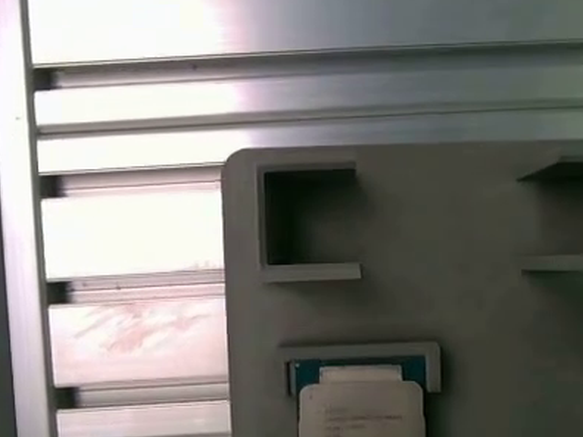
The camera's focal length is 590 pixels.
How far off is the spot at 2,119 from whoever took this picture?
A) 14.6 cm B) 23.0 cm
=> B)
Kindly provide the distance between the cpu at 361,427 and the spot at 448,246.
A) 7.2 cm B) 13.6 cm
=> A)
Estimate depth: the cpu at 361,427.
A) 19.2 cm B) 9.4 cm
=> A)
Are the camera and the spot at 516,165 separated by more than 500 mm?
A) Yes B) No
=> B)
